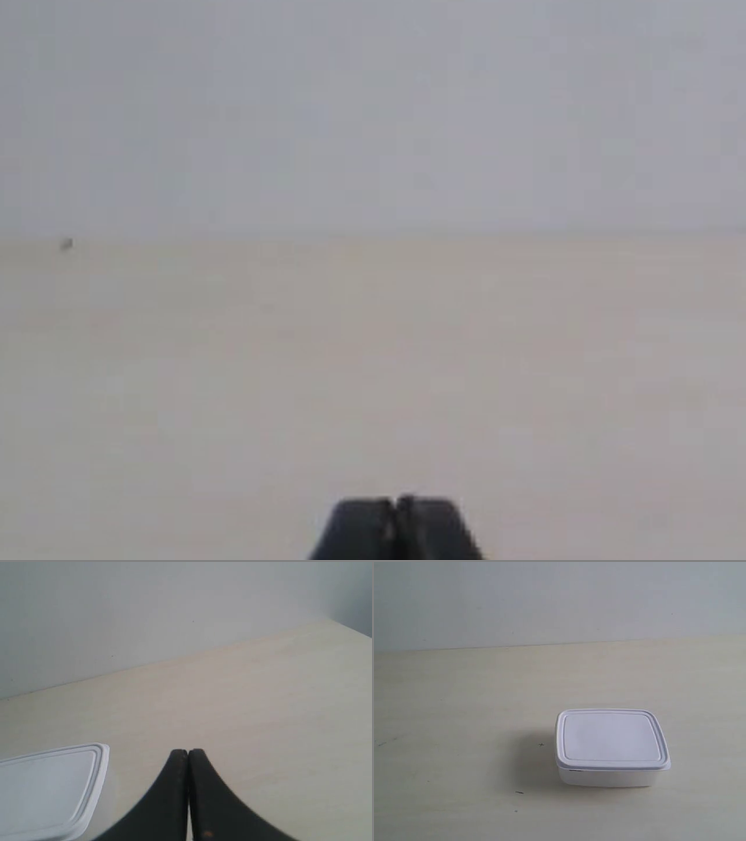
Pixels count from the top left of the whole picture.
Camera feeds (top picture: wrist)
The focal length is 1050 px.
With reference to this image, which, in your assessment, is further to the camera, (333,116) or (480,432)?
(333,116)

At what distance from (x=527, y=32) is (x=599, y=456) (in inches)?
7.97

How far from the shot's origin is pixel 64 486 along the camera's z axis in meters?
0.392

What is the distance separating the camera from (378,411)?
420 mm

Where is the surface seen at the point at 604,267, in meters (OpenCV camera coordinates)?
(0.114, -0.006, 0.514)

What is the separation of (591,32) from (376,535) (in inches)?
16.25

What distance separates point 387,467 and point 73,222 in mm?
249

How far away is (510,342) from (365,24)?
16.1cm

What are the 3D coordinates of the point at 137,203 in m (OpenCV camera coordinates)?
(-0.121, -0.039, 0.543)

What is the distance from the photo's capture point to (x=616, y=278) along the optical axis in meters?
0.505

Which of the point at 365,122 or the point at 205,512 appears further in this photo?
the point at 365,122

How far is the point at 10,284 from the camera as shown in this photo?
1.740 feet

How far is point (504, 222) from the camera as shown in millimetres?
533

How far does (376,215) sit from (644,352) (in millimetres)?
158

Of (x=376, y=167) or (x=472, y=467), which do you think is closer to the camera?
(x=472, y=467)

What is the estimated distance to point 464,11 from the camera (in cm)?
47.9

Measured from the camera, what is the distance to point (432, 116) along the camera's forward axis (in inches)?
19.94

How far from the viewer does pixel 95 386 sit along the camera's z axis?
17.63 inches

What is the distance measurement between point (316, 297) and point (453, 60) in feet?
0.423

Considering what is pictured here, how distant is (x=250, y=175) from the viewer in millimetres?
530

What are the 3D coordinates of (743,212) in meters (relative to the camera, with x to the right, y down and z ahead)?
(0.184, -0.034, 0.521)
